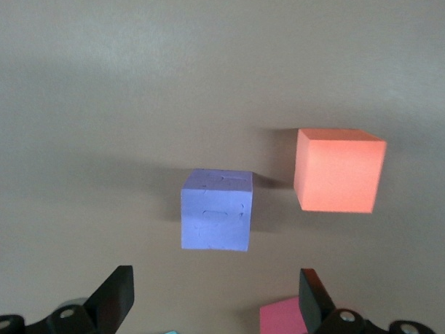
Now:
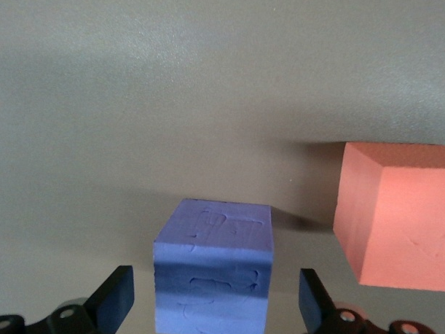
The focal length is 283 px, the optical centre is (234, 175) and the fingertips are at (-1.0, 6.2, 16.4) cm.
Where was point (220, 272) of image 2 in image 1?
[221, 206]
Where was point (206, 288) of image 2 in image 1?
[212, 216]
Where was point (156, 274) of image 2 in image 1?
[182, 209]
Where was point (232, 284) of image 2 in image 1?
[228, 213]
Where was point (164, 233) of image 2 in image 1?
[186, 184]
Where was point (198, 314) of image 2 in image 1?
[208, 234]
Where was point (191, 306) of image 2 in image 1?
[204, 229]
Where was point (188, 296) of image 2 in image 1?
[202, 222]
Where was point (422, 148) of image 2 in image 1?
[344, 131]
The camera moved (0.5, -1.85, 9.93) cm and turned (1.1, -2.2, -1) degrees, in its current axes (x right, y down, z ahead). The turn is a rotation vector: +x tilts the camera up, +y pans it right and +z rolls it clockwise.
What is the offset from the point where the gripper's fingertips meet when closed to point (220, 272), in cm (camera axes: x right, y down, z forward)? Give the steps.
In image 1: (221, 206)
Lens distortion: small
With the camera's turn undone = (221, 206) rotated by (-1.1, 2.2, 1) degrees = (231, 211)
Shift in y = 211 - 272 = -61 px
Pixels from centre = 211 - 175 = 36 px
Depth = (focal length × move down - pixels from centre × move ahead) / shift = (283 × (-1.85) - 36 × 9.93) / (-61) = (-523.55 - 357.48) / (-61) = -881.03 / (-61) = 14.4 cm
Right of the camera = (x - centre x) × depth / focal length = (220 - 234) × 14.4 / 283 = -0.7 cm
Down from the camera = (y - centre y) × depth / focal length = (272 - 175) × 14.4 / 283 = 4.9 cm
From the fingertips = (right, down, depth) - fingertips = (-0.7, 4.9, 14.4) - (-1.0, 6.2, 16.4) = (0.3, -1.3, -2.0) cm
Is that point where the fingertips would close? maybe
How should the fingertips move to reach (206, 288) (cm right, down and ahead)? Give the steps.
In image 1: (212, 216)
Lens distortion: small
With the camera's turn undone = (212, 216) rotated by (-1.1, 2.2, 1) degrees = (222, 221)
Shift in y = 221 - 288 = -67 px
Pixels from centre = 221 - 175 = 46 px
Depth = (focal length × move down - pixels from centre × move ahead) / shift = (283 × (-1.85) - 46 × 9.93) / (-67) = (-523.55 - 456.78) / (-67) = -980.33 / (-67) = 14.6 cm
Right of the camera = (x - centre x) × depth / focal length = (206 - 234) × 14.6 / 283 = -1.4 cm
Down from the camera = (y - centre y) × depth / focal length = (288 - 175) × 14.6 / 283 = 5.8 cm
From the fingertips = (right, down, depth) - fingertips = (-1.4, 5.8, 14.6) - (-1.0, 6.2, 16.4) = (-0.4, -0.4, -1.8) cm
Is that point where the fingertips would close? yes
